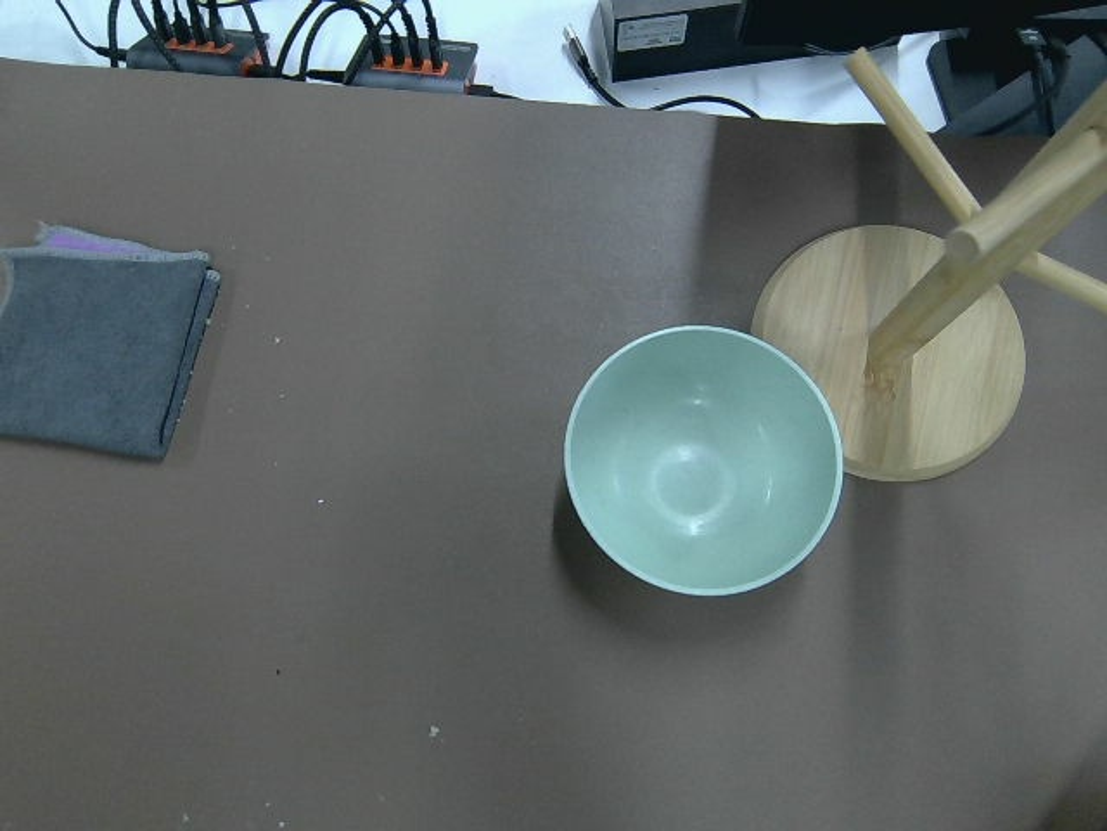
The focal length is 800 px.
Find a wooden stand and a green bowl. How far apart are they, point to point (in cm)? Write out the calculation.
Wooden stand: at (896, 319), depth ≈ 40.4 cm
Green bowl: at (704, 445), depth ≈ 43.6 cm
Offset in the image plane ≈ 11.2 cm
Depth offset = 43.6 − 40.4 = 3.2 cm
Distance = √(offset in the image plane² + depth offset²) = √(11.2² + 3.2²) = 11.6 cm
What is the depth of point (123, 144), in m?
0.52
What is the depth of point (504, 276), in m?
0.48
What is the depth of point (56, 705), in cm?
42.6
